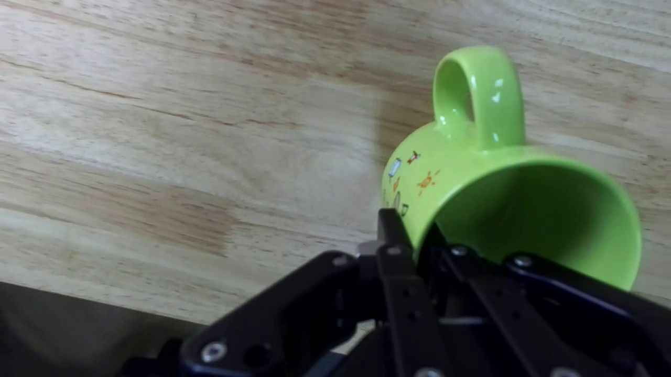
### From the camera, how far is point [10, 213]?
29.3 cm

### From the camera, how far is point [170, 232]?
29.5 cm

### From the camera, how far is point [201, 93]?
25.5 cm

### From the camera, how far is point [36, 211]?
29.2 cm

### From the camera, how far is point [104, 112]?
26.2 cm

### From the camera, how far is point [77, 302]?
119.9 cm

